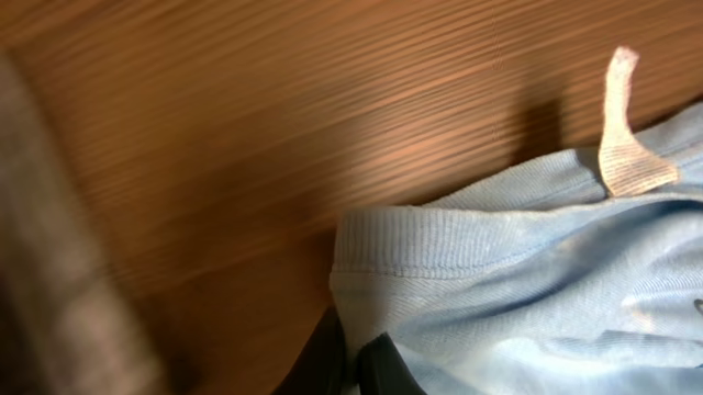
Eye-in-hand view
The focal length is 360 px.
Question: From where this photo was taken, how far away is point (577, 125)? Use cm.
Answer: 15.8 cm

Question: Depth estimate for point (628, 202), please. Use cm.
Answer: 14.9 cm

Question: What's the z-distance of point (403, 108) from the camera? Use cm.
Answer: 15.6 cm

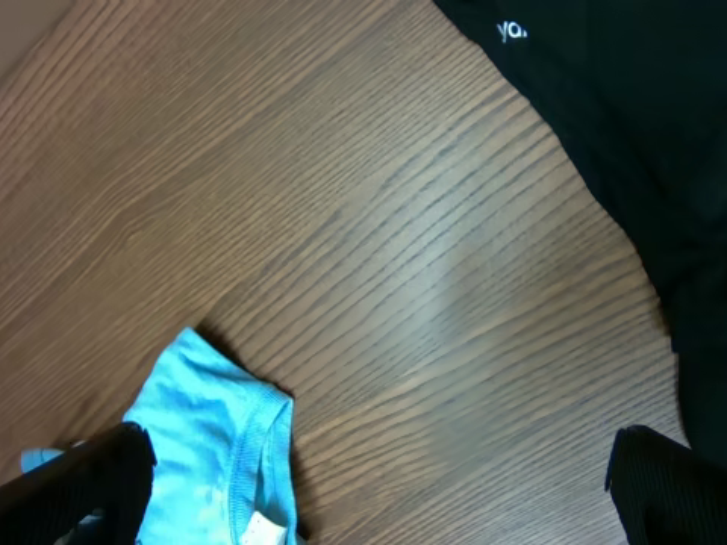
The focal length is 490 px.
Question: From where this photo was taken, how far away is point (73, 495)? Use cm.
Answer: 7.3 cm

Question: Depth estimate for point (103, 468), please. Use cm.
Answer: 8.0 cm

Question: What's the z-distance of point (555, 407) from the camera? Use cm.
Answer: 31.3 cm

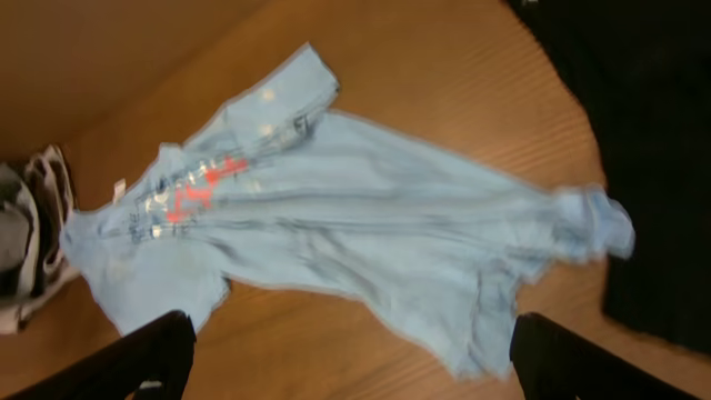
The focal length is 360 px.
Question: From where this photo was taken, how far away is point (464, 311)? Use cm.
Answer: 38.0 cm

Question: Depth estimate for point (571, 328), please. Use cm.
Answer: 34.5 cm

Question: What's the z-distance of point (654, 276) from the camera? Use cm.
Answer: 32.1 cm

